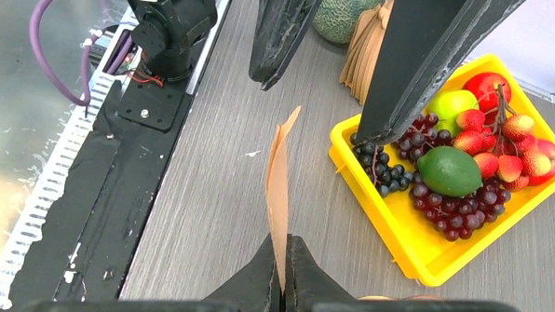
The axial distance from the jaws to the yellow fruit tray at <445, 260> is 0.174 m.
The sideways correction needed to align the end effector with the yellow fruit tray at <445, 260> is 0.214 m to the right.
